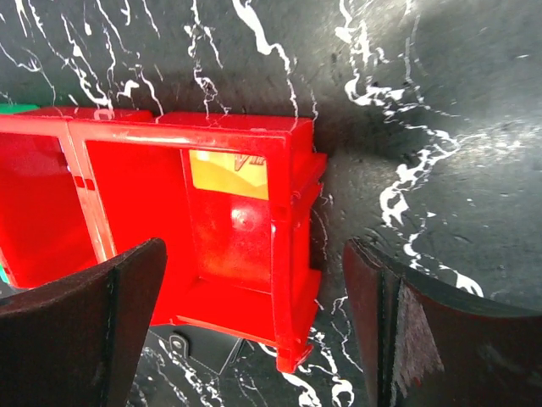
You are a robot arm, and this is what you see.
| the red bins seen at (x=292, y=255) left or right of hand | right |
| gripper tip distance to the yellow card seen at (x=229, y=174) | 3.8 inches |
| TCP to the red bins seen at (x=292, y=255) along tool axis | 0.2 inches |
